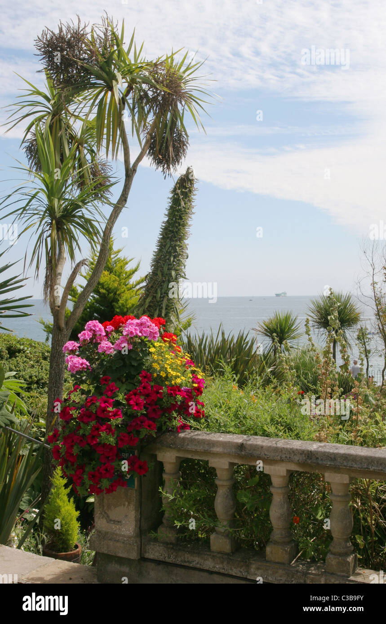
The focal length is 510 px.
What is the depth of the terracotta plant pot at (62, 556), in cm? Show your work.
Endpoints: (42, 549), (81, 553)
Physical size ≈ 28.6 cm
Apparent size = √((81 − 42)² + (553 − 549)²) = 39 px
Depth = focal length × physical size ÷ apparent size = 510 × 28.6 ÷ 39 = 374.0 cm
